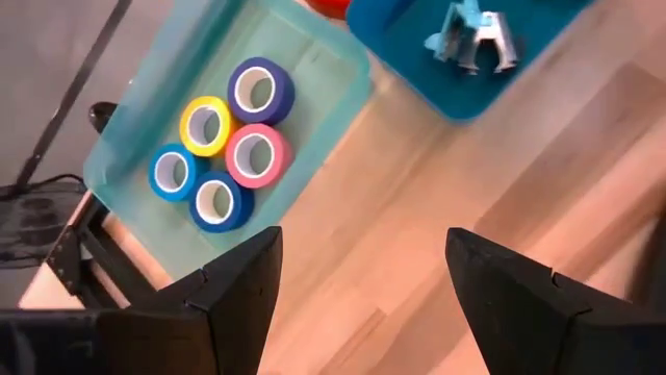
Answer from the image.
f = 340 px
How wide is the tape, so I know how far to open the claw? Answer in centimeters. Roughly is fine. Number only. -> 6
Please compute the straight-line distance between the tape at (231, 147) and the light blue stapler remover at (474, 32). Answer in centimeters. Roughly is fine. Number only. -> 23
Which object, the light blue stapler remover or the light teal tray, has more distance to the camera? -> light teal tray
